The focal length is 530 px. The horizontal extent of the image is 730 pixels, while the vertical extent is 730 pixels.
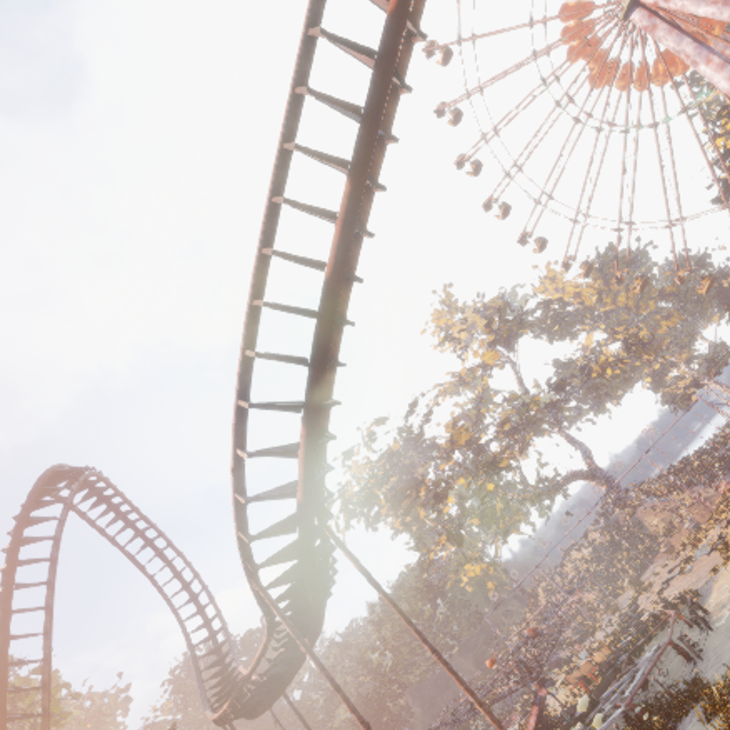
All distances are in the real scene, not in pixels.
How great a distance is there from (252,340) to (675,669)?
1988cm

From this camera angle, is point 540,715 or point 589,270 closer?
point 540,715

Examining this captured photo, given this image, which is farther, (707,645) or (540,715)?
(540,715)

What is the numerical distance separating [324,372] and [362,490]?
142 ft

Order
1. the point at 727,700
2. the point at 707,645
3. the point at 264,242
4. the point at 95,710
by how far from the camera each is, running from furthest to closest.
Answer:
the point at 95,710
the point at 707,645
the point at 727,700
the point at 264,242

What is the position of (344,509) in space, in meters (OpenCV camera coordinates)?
(-2.01, 14.06, 50.06)

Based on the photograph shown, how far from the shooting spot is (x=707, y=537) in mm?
31053

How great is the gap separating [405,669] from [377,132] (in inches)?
2988

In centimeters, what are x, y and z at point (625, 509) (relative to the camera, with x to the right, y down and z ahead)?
(2511, 1408, 5012)

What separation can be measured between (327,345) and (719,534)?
30.4 m

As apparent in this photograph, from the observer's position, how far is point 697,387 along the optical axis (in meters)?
72.7

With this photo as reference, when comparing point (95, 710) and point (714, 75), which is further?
point (95, 710)

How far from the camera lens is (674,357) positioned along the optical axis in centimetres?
7388

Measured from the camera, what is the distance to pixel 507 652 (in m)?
54.0

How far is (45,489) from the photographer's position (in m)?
22.0

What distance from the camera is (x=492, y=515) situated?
244 feet

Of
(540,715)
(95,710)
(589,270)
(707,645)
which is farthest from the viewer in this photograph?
(95,710)

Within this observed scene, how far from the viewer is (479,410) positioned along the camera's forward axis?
56089 mm

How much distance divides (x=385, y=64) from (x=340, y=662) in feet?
267

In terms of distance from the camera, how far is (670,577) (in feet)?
102

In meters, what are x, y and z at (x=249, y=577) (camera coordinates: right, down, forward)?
(-2.64, 4.88, 11.68)

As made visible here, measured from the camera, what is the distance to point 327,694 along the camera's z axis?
65.5 meters

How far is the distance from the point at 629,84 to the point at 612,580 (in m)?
40.1
